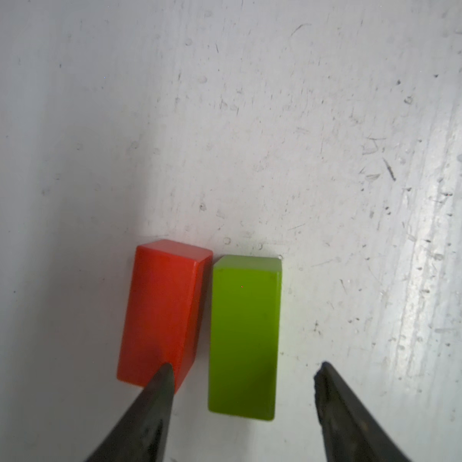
the red brick at pixel (x=162, y=312) depth from viewpoint ... 11.5 centimetres
left/right shift for the red brick at pixel (x=162, y=312) ... left by 3.6 centimetres
